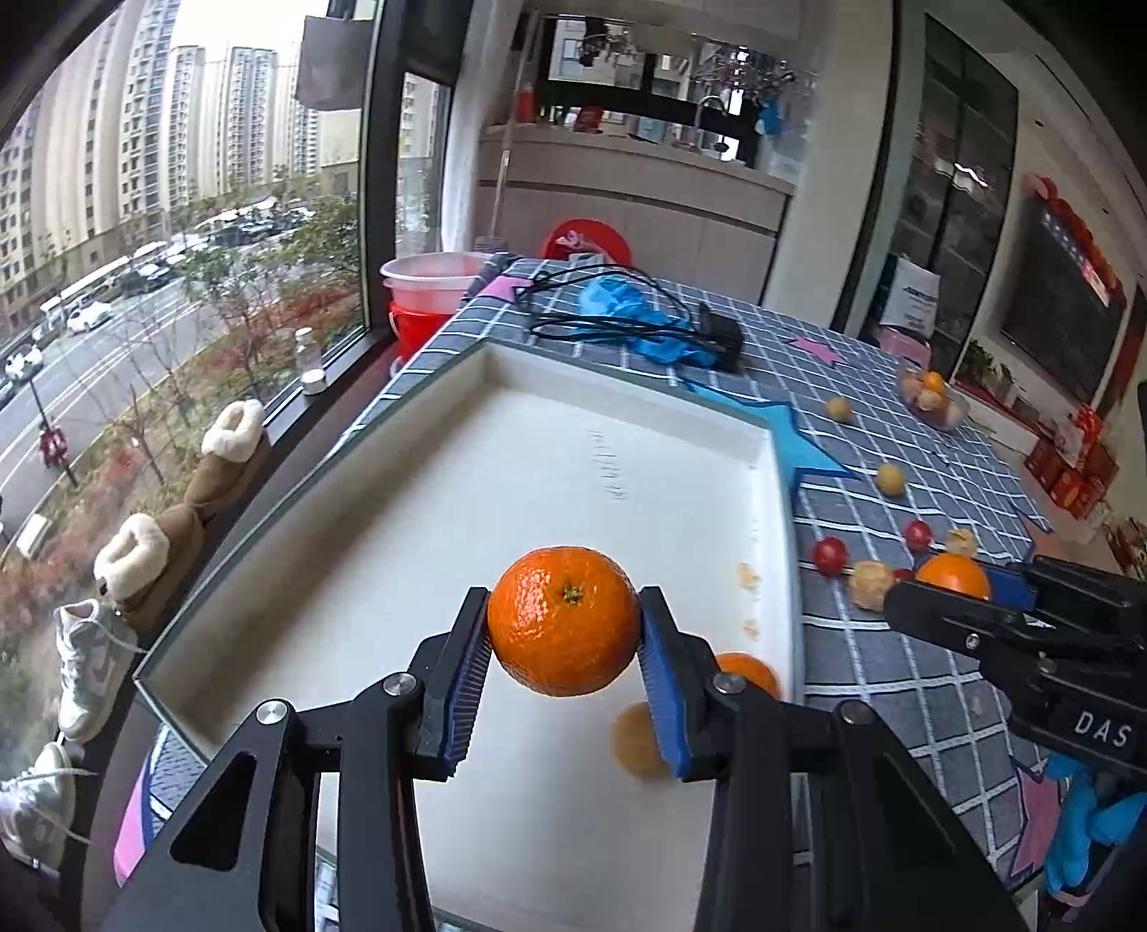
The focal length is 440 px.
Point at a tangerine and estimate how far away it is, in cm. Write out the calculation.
Position in the image: (563, 613)
Endpoints: (487, 621), (640, 621)
Size in the image = 640 − 487 = 153 px
Actual size ≈ 3.6 cm
Distance from the camera = focal length × actual size / size in the image = 440 × 3.6 / 153 = 10.4 cm
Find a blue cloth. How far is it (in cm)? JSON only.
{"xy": [607, 296], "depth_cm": 43.1}
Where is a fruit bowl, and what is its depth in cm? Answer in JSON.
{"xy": [933, 412], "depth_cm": 40.8}
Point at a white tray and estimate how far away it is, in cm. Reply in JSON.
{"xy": [515, 451], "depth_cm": 25.4}
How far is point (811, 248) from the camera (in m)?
1.240
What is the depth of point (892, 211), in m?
1.039
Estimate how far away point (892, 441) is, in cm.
35.5
